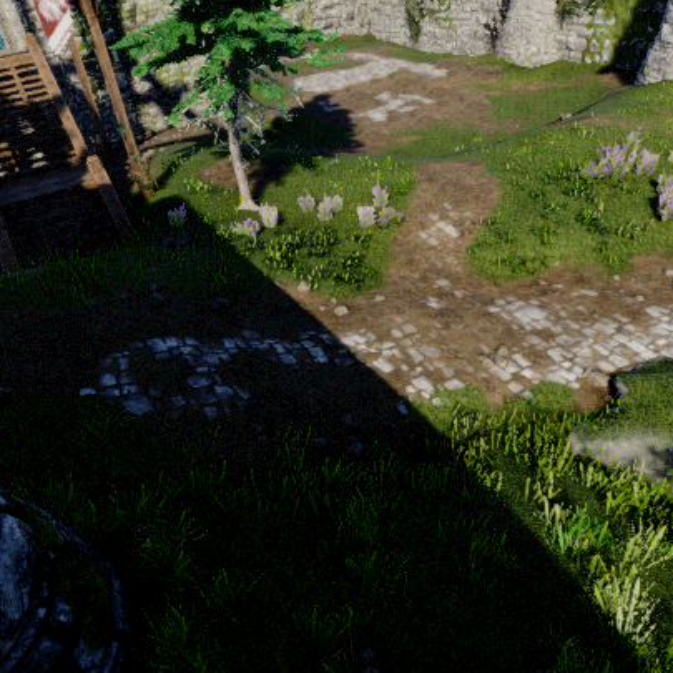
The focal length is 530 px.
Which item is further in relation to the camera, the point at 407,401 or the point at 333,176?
the point at 333,176

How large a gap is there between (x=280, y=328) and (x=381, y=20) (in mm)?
35761

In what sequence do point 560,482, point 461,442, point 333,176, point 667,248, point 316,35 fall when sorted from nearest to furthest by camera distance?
point 560,482 < point 461,442 < point 667,248 < point 316,35 < point 333,176

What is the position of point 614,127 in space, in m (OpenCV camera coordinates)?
(8.62, -6.51, 17.99)

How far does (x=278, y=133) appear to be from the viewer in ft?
82.6

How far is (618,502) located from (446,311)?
17.5 ft

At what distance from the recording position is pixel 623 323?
38.0ft

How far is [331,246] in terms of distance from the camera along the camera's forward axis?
14473 millimetres

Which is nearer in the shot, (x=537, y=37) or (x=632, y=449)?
(x=632, y=449)

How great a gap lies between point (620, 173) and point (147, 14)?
2235 cm

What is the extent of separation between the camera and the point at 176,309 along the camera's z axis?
10.4 m

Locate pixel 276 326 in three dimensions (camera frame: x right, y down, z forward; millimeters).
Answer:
(-1277, -183, 11011)

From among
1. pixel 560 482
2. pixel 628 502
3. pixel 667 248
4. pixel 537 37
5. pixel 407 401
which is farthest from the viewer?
pixel 537 37

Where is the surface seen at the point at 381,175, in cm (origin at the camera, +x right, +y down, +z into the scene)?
(133, -500, 1720)

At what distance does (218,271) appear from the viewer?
477 inches

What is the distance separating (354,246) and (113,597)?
11031 mm

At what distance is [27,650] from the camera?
12.6 ft

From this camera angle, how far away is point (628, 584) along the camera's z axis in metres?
5.94

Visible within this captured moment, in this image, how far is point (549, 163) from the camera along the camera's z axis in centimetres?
1678

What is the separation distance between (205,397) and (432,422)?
154 inches

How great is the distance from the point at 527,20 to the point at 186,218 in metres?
22.3

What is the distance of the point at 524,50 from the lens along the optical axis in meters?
28.6

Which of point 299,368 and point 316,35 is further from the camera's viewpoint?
point 316,35
